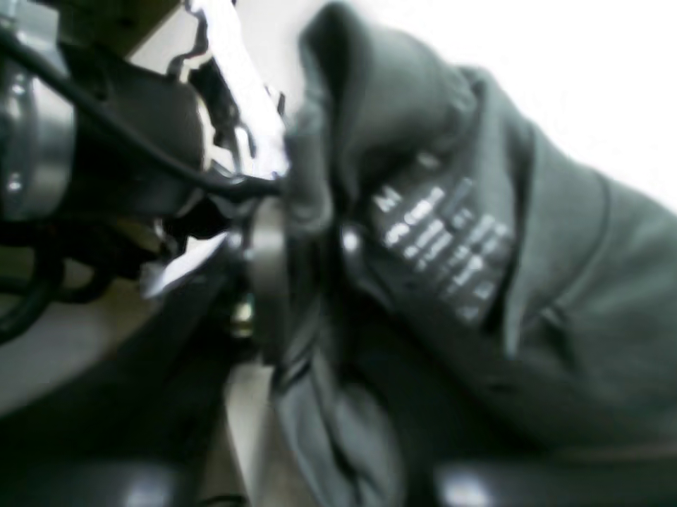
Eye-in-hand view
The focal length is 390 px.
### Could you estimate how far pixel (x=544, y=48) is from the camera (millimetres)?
about 221 mm

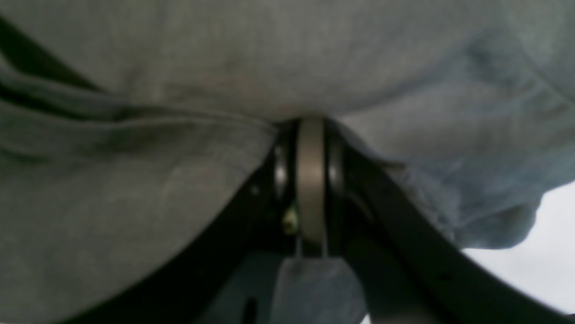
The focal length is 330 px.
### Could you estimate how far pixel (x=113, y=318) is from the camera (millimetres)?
about 51 mm

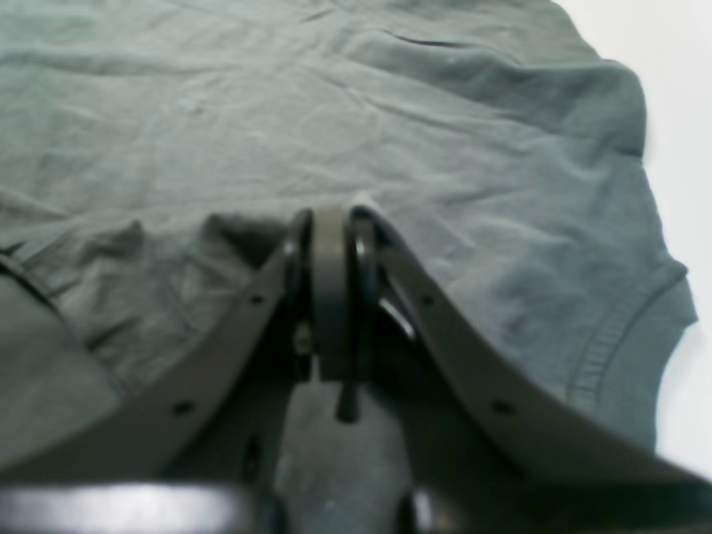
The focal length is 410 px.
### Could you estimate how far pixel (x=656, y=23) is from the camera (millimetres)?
about 277 mm

